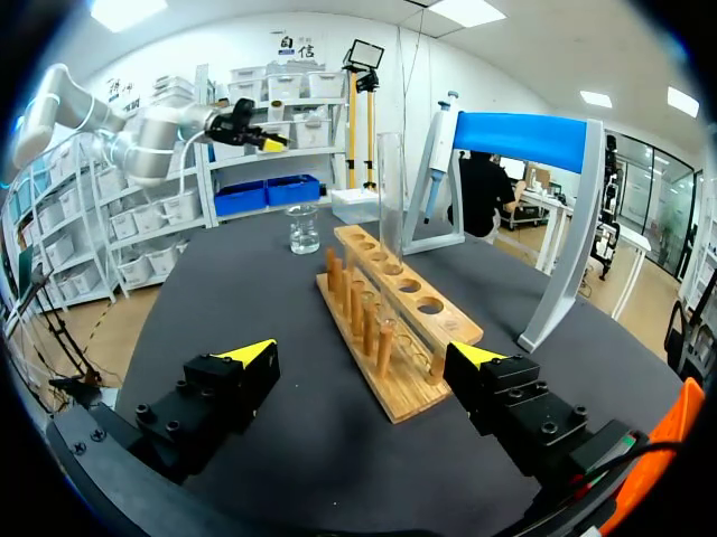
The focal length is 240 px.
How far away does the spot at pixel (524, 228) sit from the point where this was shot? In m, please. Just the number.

2.93

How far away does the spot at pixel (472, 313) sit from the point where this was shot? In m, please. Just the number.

0.28

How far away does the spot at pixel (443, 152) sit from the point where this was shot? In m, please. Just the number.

0.32

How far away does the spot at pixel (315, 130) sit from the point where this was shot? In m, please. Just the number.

1.59

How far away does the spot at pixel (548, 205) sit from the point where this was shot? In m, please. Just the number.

1.27

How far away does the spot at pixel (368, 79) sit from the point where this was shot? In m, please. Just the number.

1.60

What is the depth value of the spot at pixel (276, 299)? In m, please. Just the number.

0.32

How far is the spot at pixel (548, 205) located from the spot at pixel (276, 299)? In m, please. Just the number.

1.79

